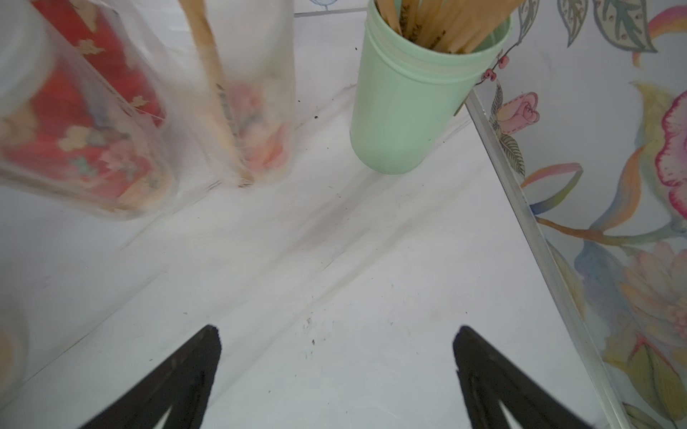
Give me the fingertip distance to the red cup at 74,122. 22 cm.
Give me the side offset to the cream cup at 256,122, measured from the fingertips. 6 cm to the left.
Along the tool's up/down axis, how far is the cream cup at 256,122 from the gripper's pointing line? 6 cm up.
How much does the wrist need to advance for the fingertips to be even with the cream cup at 256,122? 12 cm.
